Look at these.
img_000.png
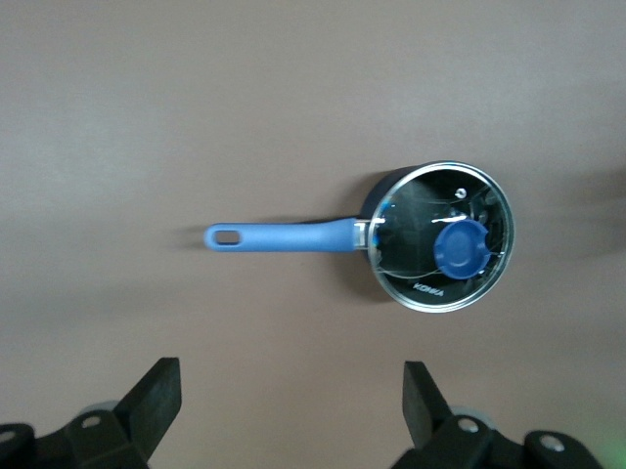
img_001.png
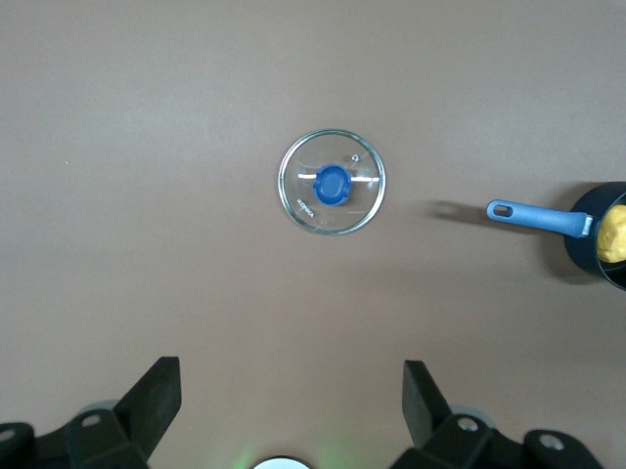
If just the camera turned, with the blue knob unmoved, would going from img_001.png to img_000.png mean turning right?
No
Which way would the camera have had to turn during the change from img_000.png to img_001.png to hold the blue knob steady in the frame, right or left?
Left
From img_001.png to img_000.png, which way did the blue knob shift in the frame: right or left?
Right
